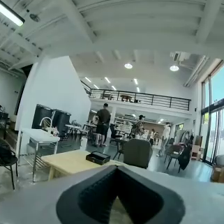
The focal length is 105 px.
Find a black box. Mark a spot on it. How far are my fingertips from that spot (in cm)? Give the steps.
Where the fingertips would meet: at (122, 162), depth ≈ 11.0 cm
Black box: at (97, 158), depth ≈ 134.2 cm
Ahead = object depth − fingertip depth = 134.2 − 11.0 = 123.2 cm
Right of the fingertips ≈ -25.4 cm
Down from the fingertips ≈ 54.2 cm
Total distance = √(ahead² + right² + down²) = √(123.2² + (-25.4)² + 54.2²) = 137.0 cm
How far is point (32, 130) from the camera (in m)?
1.779
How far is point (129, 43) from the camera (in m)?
1.615
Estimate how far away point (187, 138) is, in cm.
526.6
